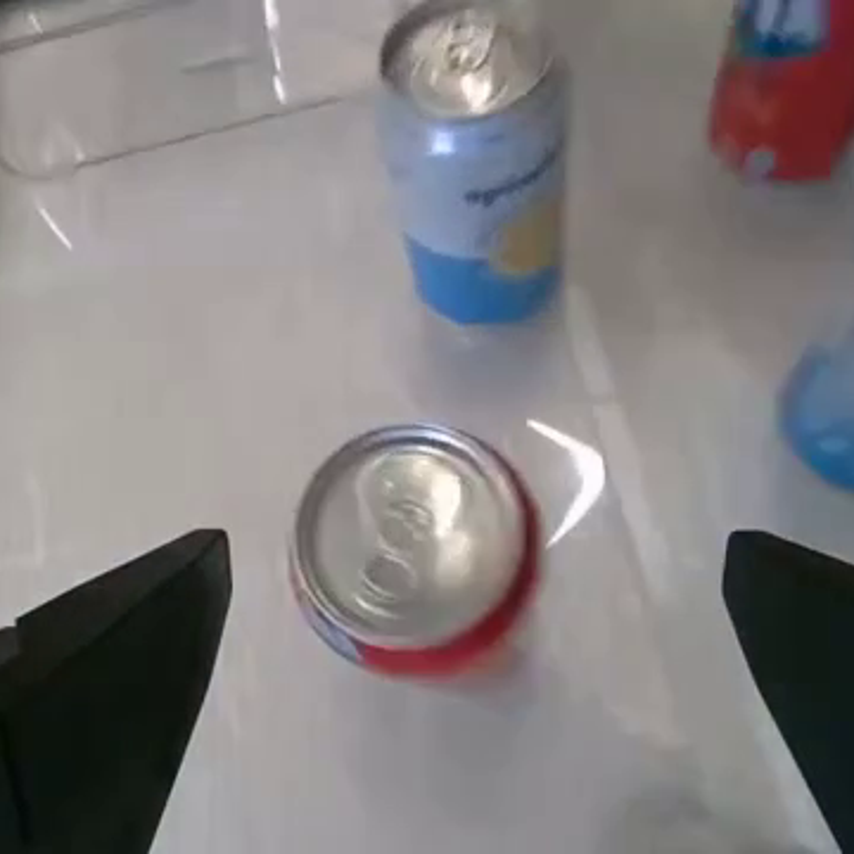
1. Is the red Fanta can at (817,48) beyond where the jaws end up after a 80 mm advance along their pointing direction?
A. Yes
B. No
A
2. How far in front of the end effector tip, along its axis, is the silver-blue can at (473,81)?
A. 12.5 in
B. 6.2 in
B
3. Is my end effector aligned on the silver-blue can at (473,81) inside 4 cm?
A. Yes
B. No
B
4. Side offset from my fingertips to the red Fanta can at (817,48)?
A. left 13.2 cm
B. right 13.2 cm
B
